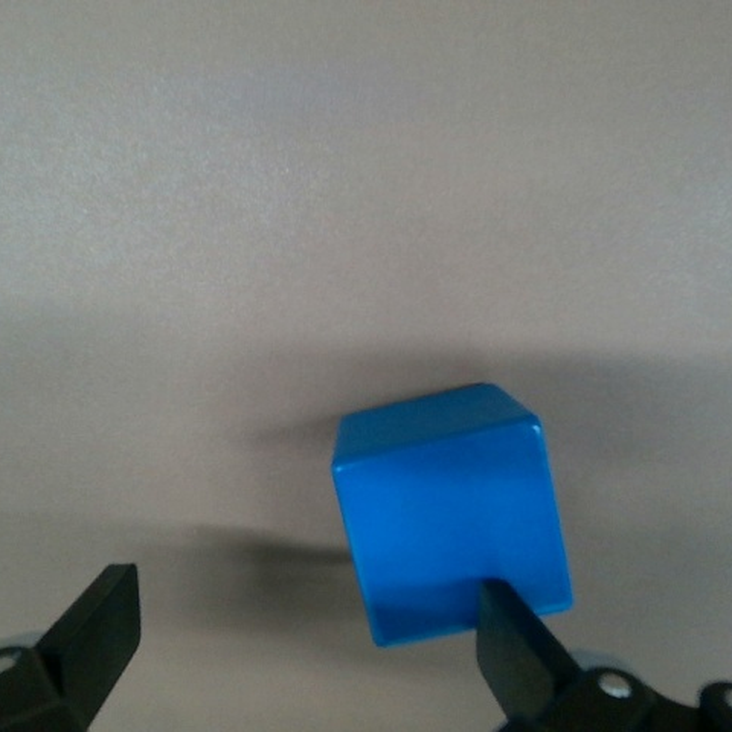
**Tell me whether the blue block @ column 452, row 511 is left or right of the end effector.**
Right.

**Report the blue block @ column 452, row 511's offset above or below the gripper's aim line in the gripper's frame. Measure in cm.**
2.8 cm up.

